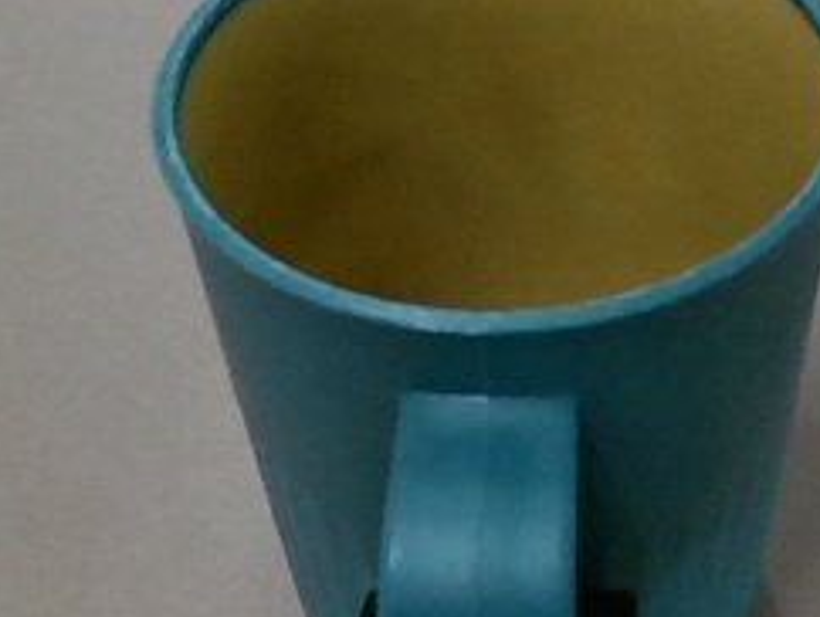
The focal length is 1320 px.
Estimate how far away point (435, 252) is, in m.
0.208
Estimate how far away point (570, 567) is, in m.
0.122
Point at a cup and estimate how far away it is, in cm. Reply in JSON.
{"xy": [506, 154], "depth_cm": 20.1}
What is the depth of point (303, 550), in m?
0.171
